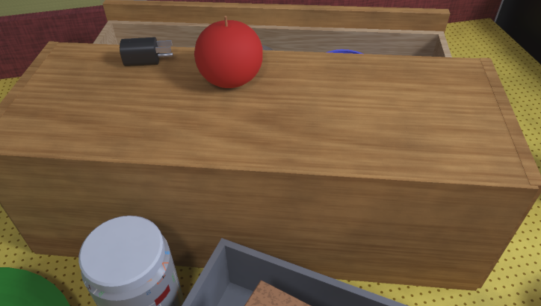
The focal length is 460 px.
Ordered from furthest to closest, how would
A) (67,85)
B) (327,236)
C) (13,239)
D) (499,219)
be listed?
(13,239)
(67,85)
(327,236)
(499,219)

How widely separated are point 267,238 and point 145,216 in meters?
0.13

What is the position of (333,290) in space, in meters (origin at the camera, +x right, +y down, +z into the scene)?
(0.059, 0.129, 0.436)

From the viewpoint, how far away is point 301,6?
0.64 m

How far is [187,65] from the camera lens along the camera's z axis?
1.699ft

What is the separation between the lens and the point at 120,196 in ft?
1.47

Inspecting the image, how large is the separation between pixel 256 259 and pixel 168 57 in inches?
9.80

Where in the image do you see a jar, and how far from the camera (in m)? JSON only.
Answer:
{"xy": [131, 275], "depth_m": 0.383}

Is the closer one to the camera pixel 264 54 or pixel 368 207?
pixel 368 207

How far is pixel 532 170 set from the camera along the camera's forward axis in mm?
400

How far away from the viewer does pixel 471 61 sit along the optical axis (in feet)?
1.69

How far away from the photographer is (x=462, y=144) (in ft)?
1.39

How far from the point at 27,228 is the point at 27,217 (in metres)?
0.02

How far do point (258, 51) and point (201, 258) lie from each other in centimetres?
23.4

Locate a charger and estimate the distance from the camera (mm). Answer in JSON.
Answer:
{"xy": [143, 51], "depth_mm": 499}

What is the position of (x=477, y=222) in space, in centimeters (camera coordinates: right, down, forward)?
(18.7, 6.3, 42.5)

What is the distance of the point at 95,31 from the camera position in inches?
30.18

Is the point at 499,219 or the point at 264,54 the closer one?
the point at 499,219

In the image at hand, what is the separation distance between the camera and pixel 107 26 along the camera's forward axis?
2.168 feet
